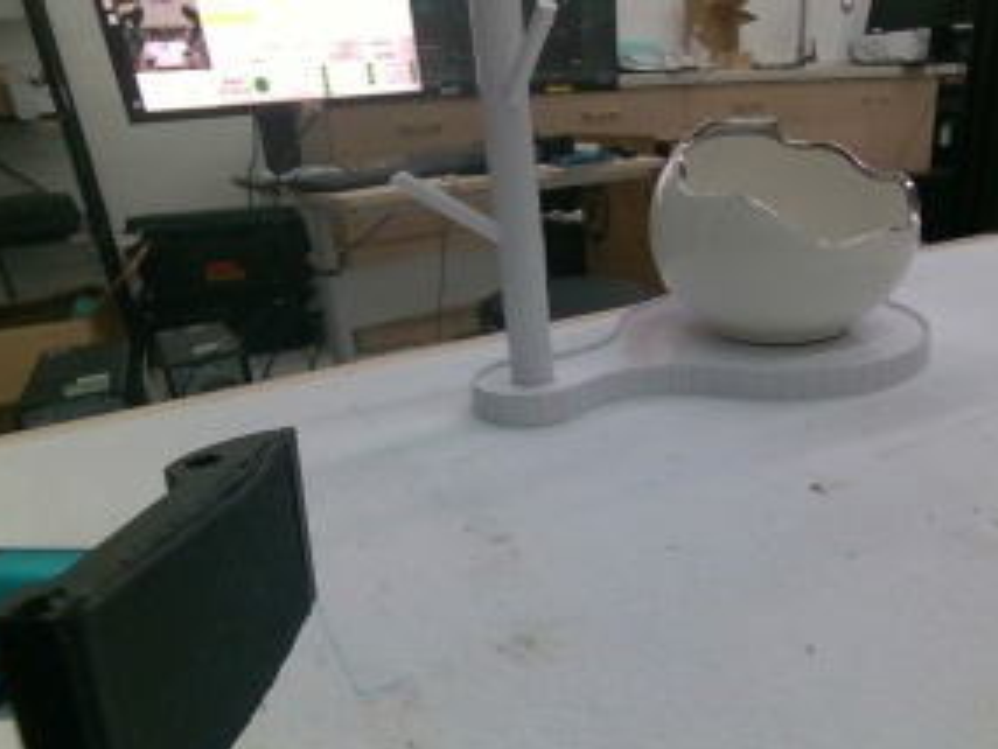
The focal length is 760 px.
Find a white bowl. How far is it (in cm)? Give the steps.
Position in the image: (761, 267)
Edge pixels: (655, 191), (893, 286)
Size in pixels = sqrt((893 - 655)^2 + (286 - 191)^2) = 256 px
Physical size ≈ 12.3 cm
Distance from the camera = focal length * physical size / size in pixels = 760 * 12.3 / 256 = 36.5 cm
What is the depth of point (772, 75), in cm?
282.4
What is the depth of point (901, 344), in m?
0.379
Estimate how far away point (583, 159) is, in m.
1.626
